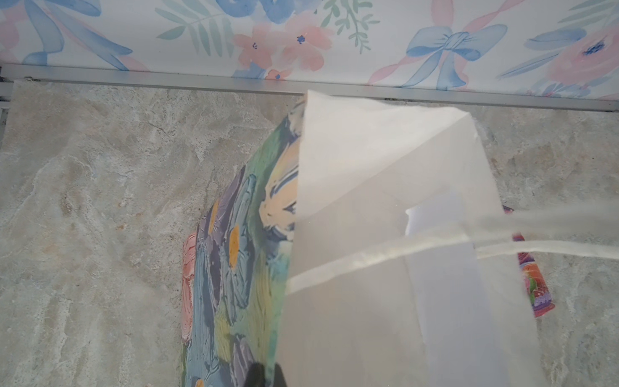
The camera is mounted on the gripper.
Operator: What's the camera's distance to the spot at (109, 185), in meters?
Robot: The spot at (109, 185) sits about 0.335 meters away.
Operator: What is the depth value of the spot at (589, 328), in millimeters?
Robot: Roughly 475 millimeters from the viewpoint.
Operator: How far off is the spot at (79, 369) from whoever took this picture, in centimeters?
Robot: Estimated at 26.3 centimeters.
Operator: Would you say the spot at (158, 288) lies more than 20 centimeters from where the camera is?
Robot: Yes
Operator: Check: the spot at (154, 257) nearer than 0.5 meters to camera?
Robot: Yes
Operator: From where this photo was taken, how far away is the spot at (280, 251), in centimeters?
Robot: That's 8.9 centimeters.
